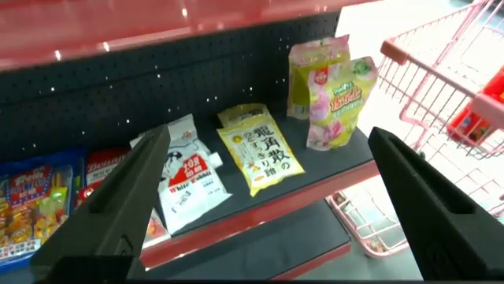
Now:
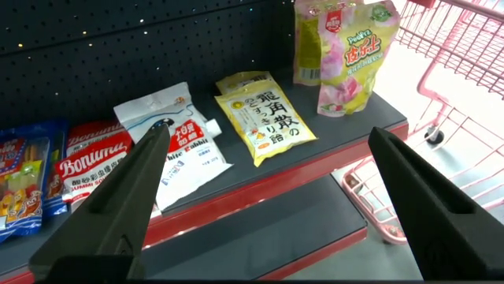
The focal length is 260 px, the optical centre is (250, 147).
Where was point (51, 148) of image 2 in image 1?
[74, 175]
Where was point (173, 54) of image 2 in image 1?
[181, 91]
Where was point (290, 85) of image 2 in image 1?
[283, 118]
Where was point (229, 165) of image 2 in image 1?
[229, 195]
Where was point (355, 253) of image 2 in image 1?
[339, 265]
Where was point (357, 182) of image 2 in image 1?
[344, 199]
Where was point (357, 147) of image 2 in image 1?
[340, 180]
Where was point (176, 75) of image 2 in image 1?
[182, 108]
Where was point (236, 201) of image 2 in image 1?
[234, 226]
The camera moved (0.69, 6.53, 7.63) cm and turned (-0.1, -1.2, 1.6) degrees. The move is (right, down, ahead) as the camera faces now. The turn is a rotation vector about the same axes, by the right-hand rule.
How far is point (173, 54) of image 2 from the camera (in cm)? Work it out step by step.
In image 1: (181, 91)
Lens distortion: small
With the camera's turn undone = (181, 91) rotated by (0.1, 1.2, -1.6) degrees = (185, 93)
Disparity in y = 93 - 54 = 39 px
Pixels from centre = 93 - 147 = -54 px
Depth = (focal length * move down - pixels from centre * move ahead) / disparity = (260 * 6.53 - (-54) * 7.63) / 39 = (1697.8 - (-412.02)) / 39 = 2109.82 / 39 = 54.1 cm
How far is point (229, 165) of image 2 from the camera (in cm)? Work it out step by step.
In image 1: (229, 195)
Lens distortion: small
With the camera's turn undone = (229, 195) rotated by (0.1, 1.2, -1.6) degrees = (236, 195)
Disparity in y = 195 - 165 = 30 px
Pixels from centre = 195 - 147 = 48 px
Depth = (focal length * move down - pixels from centre * move ahead) / disparity = (260 * 6.53 - 48 * 7.63) / 30 = (1697.8 - 366.24) / 30 = 1331.56 / 30 = 44.4 cm
